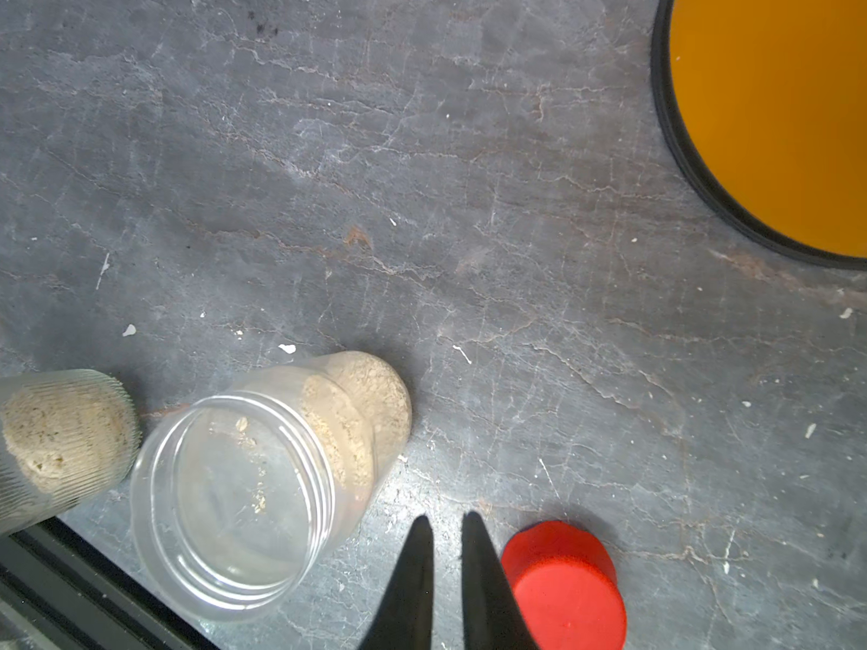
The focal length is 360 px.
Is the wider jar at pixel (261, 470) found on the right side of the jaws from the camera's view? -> no
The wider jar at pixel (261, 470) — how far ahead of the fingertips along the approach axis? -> ~23 millimeters
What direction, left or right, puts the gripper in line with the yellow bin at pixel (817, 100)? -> right
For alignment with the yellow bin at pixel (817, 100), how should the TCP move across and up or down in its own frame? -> right by 199 millimeters; up by 101 millimeters
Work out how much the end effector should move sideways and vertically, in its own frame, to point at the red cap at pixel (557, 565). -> right by 59 millimeters; down by 109 millimeters
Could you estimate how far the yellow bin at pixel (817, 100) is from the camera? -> ~197 millimeters
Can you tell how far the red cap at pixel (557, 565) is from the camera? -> ~196 millimeters
